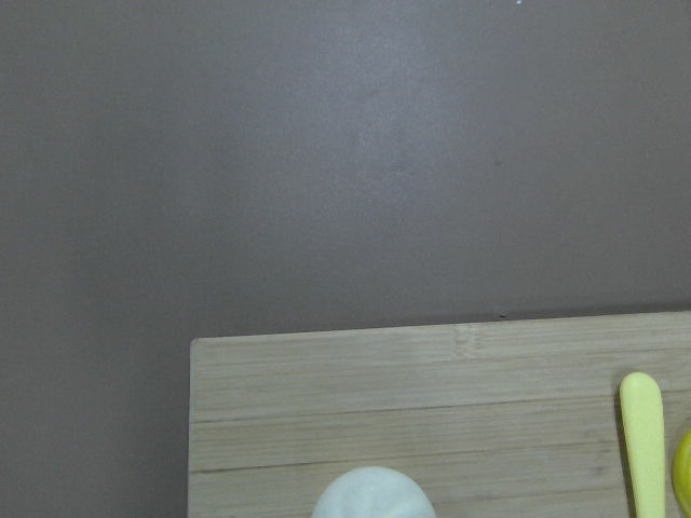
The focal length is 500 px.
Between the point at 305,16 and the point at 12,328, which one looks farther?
the point at 305,16

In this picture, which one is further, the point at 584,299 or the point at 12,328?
the point at 584,299

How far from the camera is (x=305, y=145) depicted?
306 millimetres

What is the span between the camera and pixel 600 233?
30.6 centimetres

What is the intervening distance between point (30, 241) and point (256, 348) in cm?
14.3

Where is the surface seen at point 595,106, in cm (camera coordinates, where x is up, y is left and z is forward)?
(9.9, -16.3, 32.8)

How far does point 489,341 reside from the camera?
268 mm

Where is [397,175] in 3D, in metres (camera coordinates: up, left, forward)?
(0.050, -0.031, 0.306)

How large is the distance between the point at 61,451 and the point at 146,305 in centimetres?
8.4

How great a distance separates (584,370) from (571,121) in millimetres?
161

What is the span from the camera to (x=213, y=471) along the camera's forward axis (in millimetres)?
242

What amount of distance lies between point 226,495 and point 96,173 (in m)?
0.19

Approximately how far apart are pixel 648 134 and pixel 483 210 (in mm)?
127

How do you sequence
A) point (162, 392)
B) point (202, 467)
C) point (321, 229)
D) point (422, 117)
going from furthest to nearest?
point (422, 117) → point (321, 229) → point (162, 392) → point (202, 467)

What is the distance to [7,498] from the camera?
0.811ft

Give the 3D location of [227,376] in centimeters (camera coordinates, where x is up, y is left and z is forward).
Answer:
(-6.0, 6.1, 25.4)

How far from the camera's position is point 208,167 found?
298mm

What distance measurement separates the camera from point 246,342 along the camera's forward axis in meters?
0.26

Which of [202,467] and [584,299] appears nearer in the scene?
[202,467]

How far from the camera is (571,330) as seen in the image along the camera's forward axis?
272 millimetres

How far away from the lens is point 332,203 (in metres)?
0.30

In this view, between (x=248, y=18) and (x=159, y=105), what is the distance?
0.08 meters

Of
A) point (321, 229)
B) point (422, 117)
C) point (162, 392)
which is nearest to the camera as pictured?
point (162, 392)
